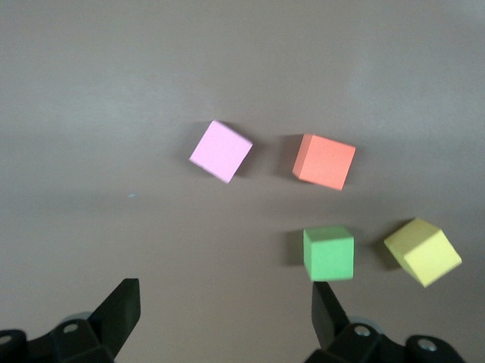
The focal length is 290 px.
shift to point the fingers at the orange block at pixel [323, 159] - 0.11 meters to the right and 0.08 meters up
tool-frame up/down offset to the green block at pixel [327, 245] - 0.04 meters down
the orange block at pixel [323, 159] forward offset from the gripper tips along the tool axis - 0.23 meters
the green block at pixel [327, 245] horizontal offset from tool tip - 0.13 meters to the right
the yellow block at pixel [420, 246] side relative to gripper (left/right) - Right
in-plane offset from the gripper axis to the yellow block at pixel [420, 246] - 0.26 meters to the right and 0.05 meters down
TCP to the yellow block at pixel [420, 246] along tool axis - 0.24 meters
